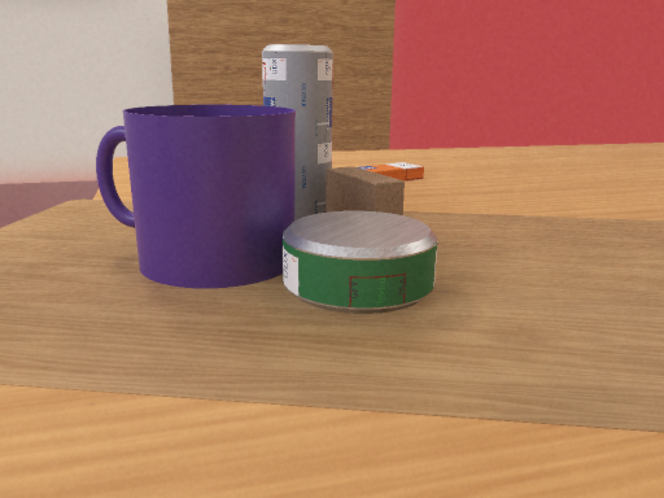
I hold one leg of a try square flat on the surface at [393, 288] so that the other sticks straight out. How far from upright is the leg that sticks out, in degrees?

90

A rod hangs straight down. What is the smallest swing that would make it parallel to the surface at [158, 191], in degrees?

1

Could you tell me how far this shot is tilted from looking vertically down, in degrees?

73

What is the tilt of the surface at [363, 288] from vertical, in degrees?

0

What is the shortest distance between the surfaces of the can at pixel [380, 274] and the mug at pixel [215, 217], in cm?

0.6

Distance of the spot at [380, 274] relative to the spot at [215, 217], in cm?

9.6

